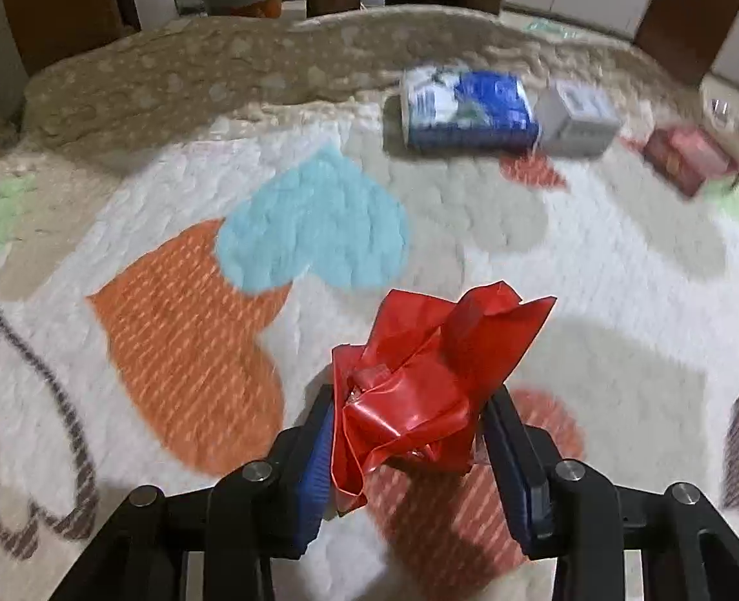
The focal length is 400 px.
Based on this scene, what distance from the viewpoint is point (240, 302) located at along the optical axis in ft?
0.527

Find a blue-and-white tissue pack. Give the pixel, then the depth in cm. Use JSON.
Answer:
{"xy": [466, 108], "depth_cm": 18.6}

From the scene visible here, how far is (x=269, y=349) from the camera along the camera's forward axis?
0.151m

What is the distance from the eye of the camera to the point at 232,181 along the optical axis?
0.196 meters

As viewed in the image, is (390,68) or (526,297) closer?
(526,297)

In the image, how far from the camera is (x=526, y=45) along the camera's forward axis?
0.683 ft

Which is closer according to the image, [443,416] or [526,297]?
[443,416]

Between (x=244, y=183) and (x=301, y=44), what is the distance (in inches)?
3.35

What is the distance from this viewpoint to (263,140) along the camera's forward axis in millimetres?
212

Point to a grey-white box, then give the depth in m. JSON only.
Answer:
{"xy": [579, 118], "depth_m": 0.184}

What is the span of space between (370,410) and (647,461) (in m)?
0.127

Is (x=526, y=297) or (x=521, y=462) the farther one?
(x=526, y=297)

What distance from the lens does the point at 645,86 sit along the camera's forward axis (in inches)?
9.06

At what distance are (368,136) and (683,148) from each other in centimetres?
21.4

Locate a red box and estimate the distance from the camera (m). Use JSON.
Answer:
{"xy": [688, 160], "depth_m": 0.188}

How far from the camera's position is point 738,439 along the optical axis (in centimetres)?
12.8

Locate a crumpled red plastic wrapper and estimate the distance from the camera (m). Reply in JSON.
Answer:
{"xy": [430, 373], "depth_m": 0.106}

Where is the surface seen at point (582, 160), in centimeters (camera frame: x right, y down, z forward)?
(13.0, -8.7, 21.0)

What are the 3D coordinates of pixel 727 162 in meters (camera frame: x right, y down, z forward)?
(0.267, -0.105, 0.195)

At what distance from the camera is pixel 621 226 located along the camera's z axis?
18.5 cm
